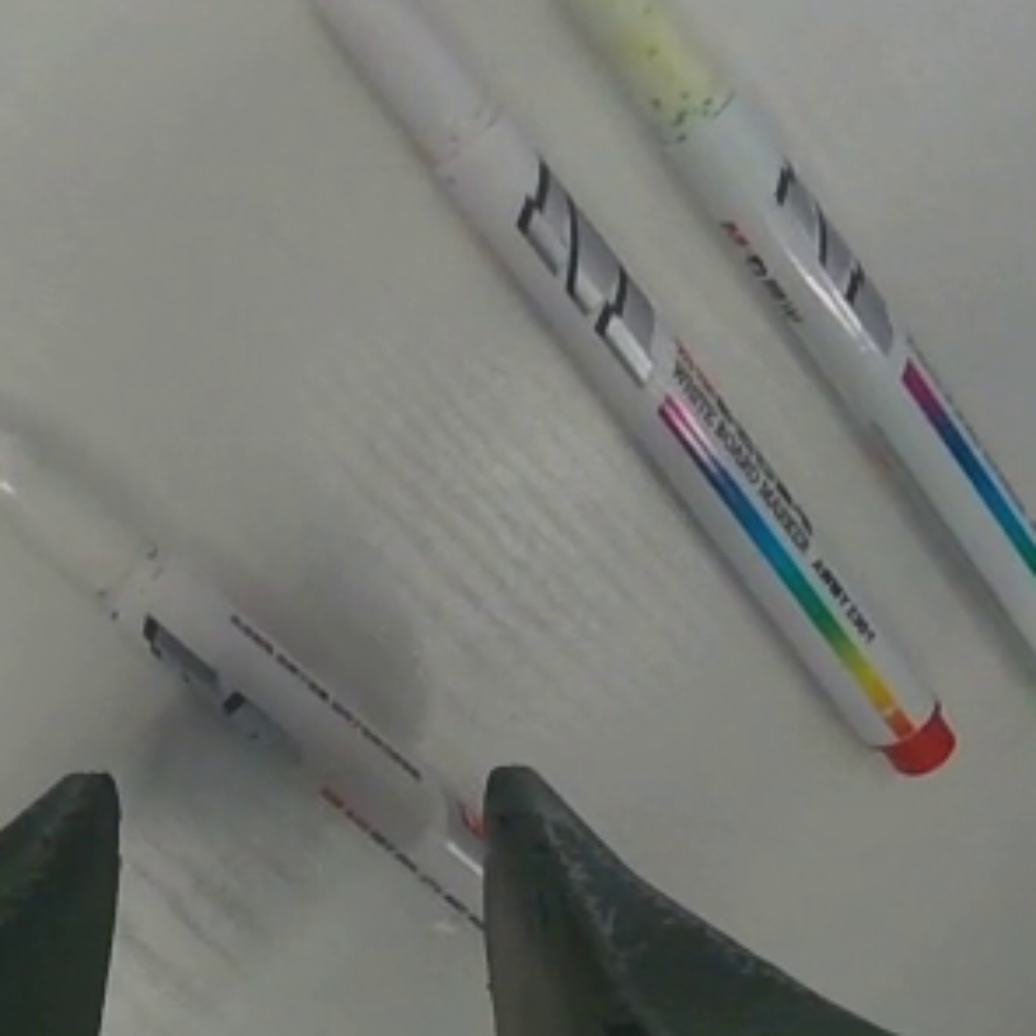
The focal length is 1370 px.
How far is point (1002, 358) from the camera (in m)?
0.171
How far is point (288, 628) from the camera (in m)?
0.161
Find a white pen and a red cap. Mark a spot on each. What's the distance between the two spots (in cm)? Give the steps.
White pen: at (516, 204), depth: about 14.7 cm
Red cap: at (929, 747), depth: about 17.6 cm
Offset across the image: about 8.4 cm
Depth offset = 17.6 - 14.7 = 2.9 cm
Distance = sqrt(offset across the image^2 + depth offset^2) = sqrt(8.4^2 + 2.9^2) = 8.9 cm
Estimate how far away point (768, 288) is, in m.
0.160
